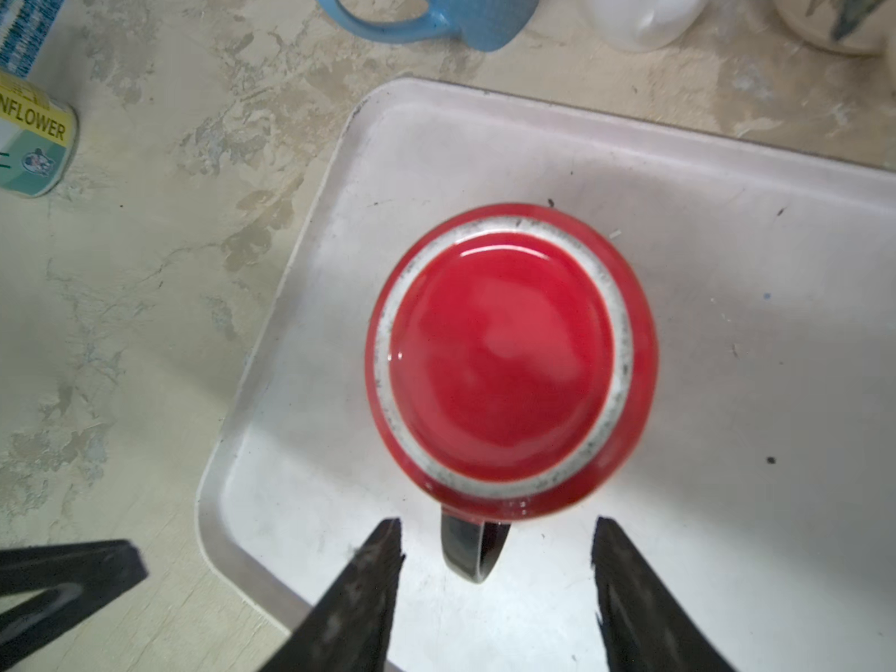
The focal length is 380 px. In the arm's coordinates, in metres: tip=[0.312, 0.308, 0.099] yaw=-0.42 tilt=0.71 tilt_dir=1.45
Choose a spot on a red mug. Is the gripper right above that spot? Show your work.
Red mug: at (554, 369)
Going straight down, the gripper lands at: (509, 536)
Error right in the image ≈ 0.014 m
Error up in the image ≈ 0.043 m
Image right, in the arm's axes = (cos(yaw), sin(yaw)) = (cos(-0.42), sin(-0.42)) = (0.913, -0.408)
Image up, in the arm's axes = (-sin(yaw), cos(yaw)) = (0.408, 0.913)
Move = error right * image right + error up * image up = 0.014 * (0.913, -0.408) + 0.043 * (0.408, 0.913) = (0.030, 0.034) m
New position = tip + move = (0.312, 0.308) + (0.030, 0.034) = (0.342, 0.342) m
Length of the move = sqrt(0.030^2 + 0.034^2) = 0.045 m
Lined up (within 0.02 m)? 0.045 >= 0.02, so no
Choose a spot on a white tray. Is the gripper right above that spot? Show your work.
White tray: at (845, 288)
Going straight down, the gripper lands at: (509, 536)
Error right in the image ≈ 0.127 m
Error up in the image ≈ 0.080 m
Image right, in the arm's axes = (cos(yaw), sin(yaw)) = (cos(-0.42), sin(-0.42)) = (0.913, -0.408)
Image up, in the arm's axes = (-sin(yaw), cos(yaw)) = (0.408, 0.913)
Move = error right * image right + error up * image up = 0.127 * (0.913, -0.408) + 0.080 * (0.408, 0.913) = (0.149, 0.021) m
New position = tip + move = (0.312, 0.308) + (0.149, 0.021) = (0.461, 0.329) m
Length of the move = sqrt(0.149^2 + 0.021^2) = 0.150 m
Lined up (within 0.02 m)? 0.150 >= 0.02, so no
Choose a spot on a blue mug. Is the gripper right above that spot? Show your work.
Blue mug: at (483, 22)
Going straight down, the gripper lands at: (509, 536)
Error right in the image ≈ -0.023 m
Error up in the image ≈ 0.221 m
Image right, in the arm's axes = (cos(yaw), sin(yaw)) = (cos(-0.42), sin(-0.42)) = (0.913, -0.408)
Image up, in the arm's axes = (-sin(yaw), cos(yaw)) = (0.408, 0.913)
Move = error right * image right + error up * image up = -0.023 * (0.913, -0.408) + 0.221 * (0.408, 0.913) = (0.069, 0.211) m
New position = tip + move = (0.312, 0.308) + (0.069, 0.211) = (0.381, 0.519) m
Length of the move = sqrt(0.069^2 + 0.211^2) = 0.222 m
Lined up (within 0.02 m)? 0.222 >= 0.02, so no
